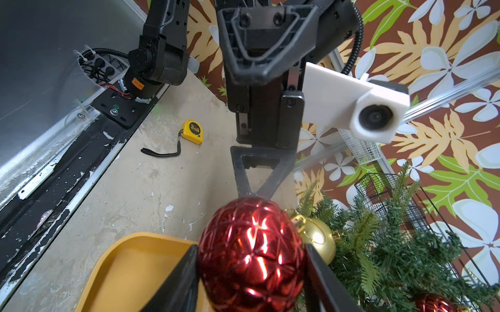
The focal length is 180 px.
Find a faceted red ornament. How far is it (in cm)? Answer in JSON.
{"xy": [250, 252], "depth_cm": 7.1}
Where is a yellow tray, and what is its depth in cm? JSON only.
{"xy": [131, 271], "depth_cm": 26.8}
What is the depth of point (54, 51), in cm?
31.0
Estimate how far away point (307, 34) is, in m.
0.10
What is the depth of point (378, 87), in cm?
13.1
